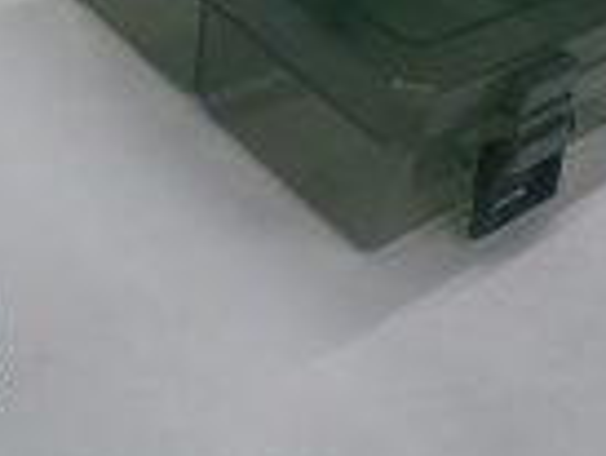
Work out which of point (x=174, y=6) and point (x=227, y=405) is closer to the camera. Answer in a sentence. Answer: Of point (x=174, y=6) and point (x=227, y=405), the one in front from the camera's view is point (x=227, y=405).
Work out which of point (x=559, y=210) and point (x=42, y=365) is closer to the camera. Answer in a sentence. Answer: Of point (x=559, y=210) and point (x=42, y=365), the one in front from the camera's view is point (x=42, y=365).
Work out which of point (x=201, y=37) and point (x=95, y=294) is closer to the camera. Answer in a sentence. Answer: Of point (x=201, y=37) and point (x=95, y=294), the one in front from the camera's view is point (x=95, y=294).
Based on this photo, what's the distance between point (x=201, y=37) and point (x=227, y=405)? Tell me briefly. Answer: From point (x=201, y=37) to point (x=227, y=405) it is 9.0cm.
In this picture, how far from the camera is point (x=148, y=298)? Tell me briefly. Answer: By my estimate, point (x=148, y=298) is 19.3cm from the camera.
